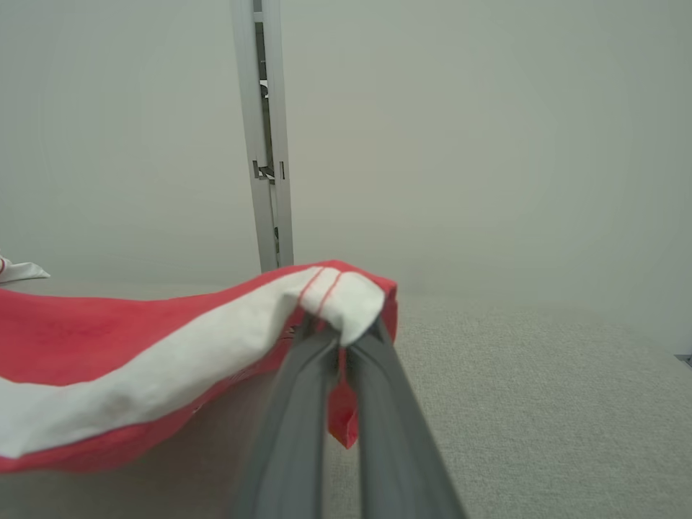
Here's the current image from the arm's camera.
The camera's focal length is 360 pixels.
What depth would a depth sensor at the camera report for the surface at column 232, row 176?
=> 71.8 cm
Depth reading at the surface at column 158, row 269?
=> 81.3 cm
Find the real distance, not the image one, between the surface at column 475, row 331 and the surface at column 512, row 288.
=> 42.8 cm
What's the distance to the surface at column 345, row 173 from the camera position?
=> 70.5 cm
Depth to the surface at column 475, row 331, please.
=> 40.0 cm
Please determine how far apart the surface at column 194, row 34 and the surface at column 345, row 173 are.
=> 37.2 cm
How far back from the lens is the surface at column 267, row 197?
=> 73.5 cm
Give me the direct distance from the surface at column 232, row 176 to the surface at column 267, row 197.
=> 8.0 cm
